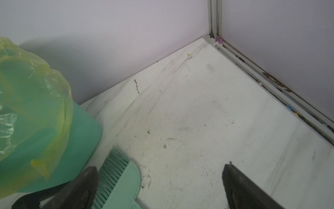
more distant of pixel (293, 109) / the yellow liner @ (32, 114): pixel (293, 109)
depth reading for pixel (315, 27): 9.5 in
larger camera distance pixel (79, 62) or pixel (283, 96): pixel (79, 62)
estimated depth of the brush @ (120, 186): 11.6 in
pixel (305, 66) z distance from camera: 11.4 in
